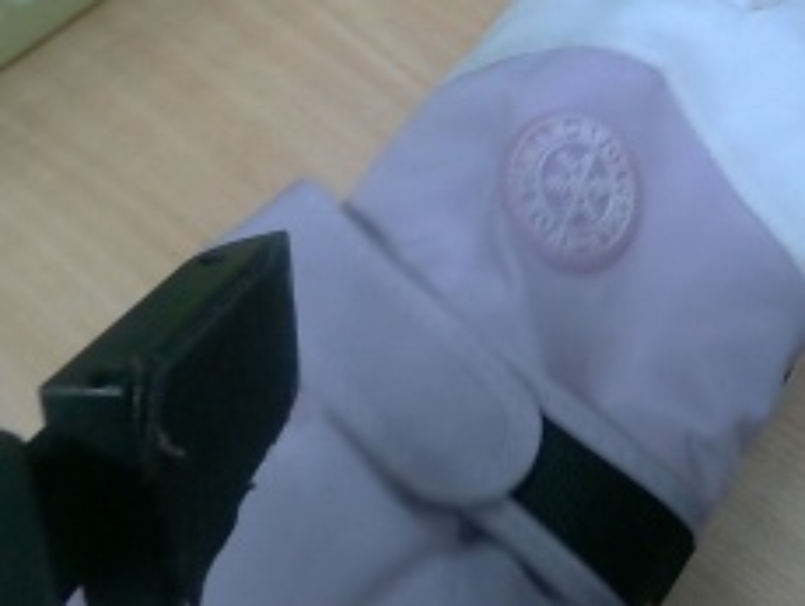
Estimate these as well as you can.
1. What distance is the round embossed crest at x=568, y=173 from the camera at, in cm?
14.3 centimeters
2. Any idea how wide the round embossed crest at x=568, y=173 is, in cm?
2.8 centimeters
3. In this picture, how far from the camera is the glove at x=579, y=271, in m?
0.142 meters
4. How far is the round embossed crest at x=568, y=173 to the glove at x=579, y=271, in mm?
19 millimeters
